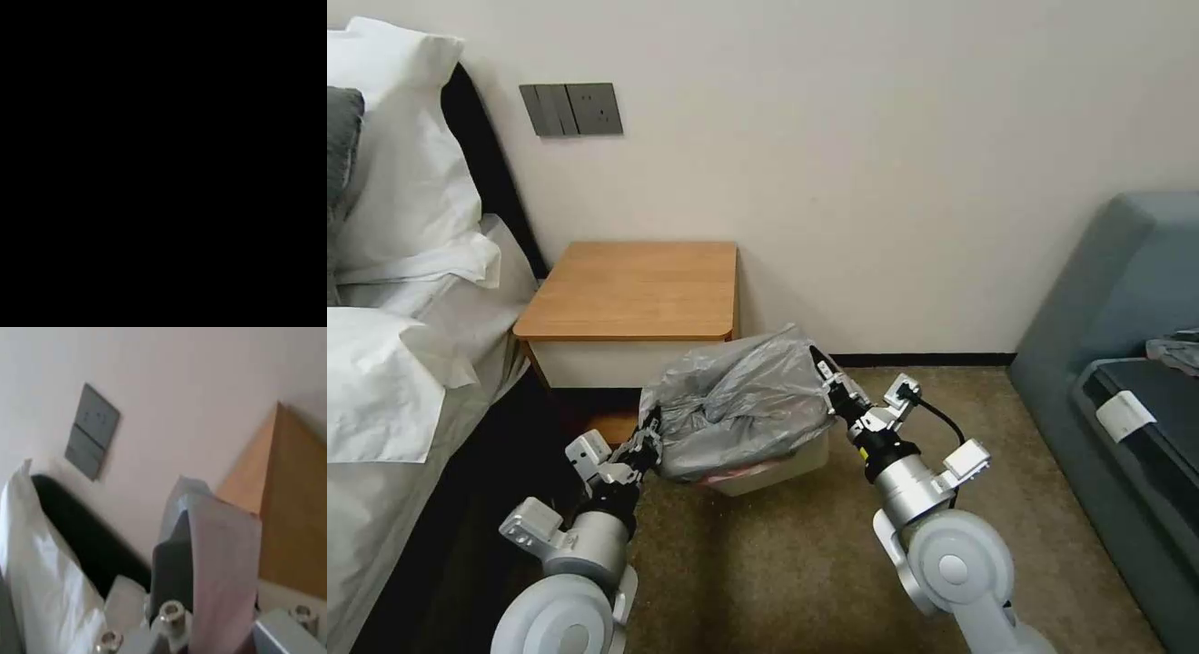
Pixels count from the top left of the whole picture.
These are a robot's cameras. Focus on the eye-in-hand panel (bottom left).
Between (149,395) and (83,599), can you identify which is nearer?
(149,395)

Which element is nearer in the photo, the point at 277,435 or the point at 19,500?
the point at 277,435

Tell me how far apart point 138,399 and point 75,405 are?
15.6 centimetres

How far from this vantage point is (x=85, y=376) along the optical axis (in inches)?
26.97

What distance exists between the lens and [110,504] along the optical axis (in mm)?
822

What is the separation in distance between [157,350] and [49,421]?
31.4 centimetres

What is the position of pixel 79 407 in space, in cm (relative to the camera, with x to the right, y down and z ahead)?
(-18.5, -13.6, 72.5)

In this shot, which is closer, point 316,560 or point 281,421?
point 316,560

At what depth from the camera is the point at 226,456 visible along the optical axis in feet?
2.109

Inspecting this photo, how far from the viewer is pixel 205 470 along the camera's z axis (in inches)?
26.65

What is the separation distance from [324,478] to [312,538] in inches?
4.92

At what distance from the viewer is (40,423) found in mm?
788

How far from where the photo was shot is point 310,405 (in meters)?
0.541

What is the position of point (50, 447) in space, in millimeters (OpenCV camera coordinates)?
(-276, -78, 810)

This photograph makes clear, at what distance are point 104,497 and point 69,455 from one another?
0.114 metres

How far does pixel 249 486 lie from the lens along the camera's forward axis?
46.6 centimetres

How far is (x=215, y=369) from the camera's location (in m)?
0.576
